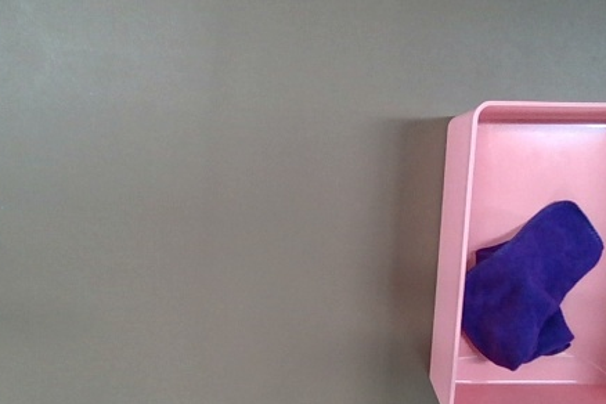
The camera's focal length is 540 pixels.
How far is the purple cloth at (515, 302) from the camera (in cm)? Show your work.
True size ≈ 16.5 cm
Endpoints: (466, 335), (602, 247)
Size in pixels = √((602 − 466)² + (335 − 247)²) = 162 px
Depth = focal length × true size ÷ size in pixels = 540 × 16.5 ÷ 162 = 55.0 cm
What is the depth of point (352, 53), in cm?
54.0
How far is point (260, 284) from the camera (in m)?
0.595
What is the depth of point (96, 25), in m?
0.537
